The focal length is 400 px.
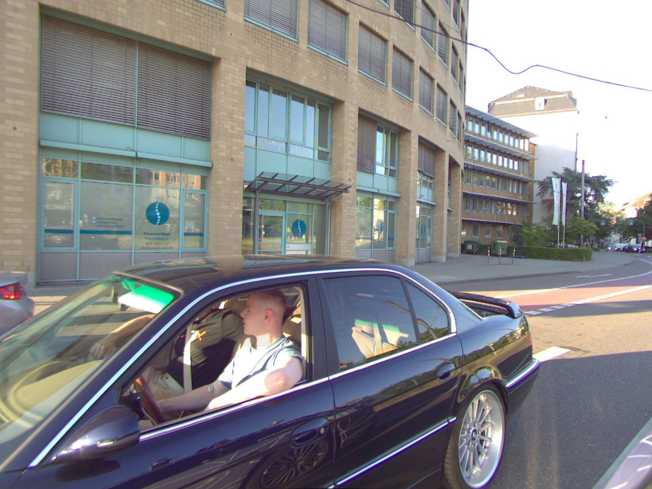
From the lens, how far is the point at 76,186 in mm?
11208

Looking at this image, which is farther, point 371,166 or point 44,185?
point 371,166

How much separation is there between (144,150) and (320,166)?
22.6ft

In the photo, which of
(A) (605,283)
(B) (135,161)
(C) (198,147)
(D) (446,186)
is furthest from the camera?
(D) (446,186)

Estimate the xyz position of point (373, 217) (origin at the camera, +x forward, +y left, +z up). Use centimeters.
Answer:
(1934, -227, 122)

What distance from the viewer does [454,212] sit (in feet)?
99.4

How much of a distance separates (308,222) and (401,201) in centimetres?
664

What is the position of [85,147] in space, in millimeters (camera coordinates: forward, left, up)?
(11022, 6527, 2533)

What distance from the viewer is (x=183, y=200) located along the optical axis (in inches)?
509

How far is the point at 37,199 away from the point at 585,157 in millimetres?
55633

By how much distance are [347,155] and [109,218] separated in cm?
906

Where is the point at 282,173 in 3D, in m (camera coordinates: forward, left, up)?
(15.26, 1.63, 2.59)

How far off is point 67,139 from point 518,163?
57.3 metres

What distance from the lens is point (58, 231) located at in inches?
433

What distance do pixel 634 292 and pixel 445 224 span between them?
1275 centimetres

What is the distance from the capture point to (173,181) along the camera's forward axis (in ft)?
51.0

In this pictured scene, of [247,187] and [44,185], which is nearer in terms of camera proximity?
[44,185]

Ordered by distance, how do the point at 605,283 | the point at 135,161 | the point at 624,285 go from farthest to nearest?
the point at 605,283, the point at 624,285, the point at 135,161

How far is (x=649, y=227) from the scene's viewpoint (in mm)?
79068

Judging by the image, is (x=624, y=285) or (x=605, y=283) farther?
(x=605, y=283)

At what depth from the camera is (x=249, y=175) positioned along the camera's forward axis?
14333mm

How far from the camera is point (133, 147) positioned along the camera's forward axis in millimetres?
11969

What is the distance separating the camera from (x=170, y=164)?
12621 millimetres
